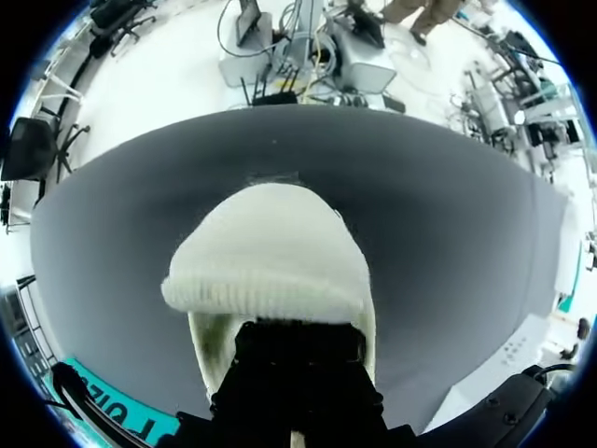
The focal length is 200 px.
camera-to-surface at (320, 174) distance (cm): 14.5
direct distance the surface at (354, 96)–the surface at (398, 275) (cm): 90.1
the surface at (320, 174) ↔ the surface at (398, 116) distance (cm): 10.2
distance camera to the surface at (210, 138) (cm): 13.8
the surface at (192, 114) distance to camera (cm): 83.7
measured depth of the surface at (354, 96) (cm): 74.2
